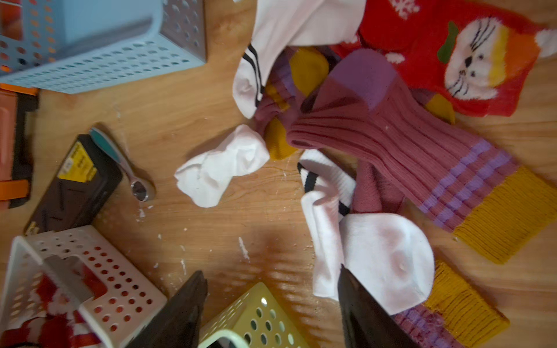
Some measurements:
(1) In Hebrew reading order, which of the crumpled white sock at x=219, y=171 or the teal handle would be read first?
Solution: the crumpled white sock
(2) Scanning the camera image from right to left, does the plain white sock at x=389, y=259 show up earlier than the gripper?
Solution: yes
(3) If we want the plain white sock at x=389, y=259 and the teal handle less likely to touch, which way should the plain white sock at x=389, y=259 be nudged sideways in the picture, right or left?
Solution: right
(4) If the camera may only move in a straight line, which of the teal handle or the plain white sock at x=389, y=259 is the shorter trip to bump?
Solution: the plain white sock
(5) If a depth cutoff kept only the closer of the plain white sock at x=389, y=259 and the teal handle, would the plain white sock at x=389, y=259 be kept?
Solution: yes
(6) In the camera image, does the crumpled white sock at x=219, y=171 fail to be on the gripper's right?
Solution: yes
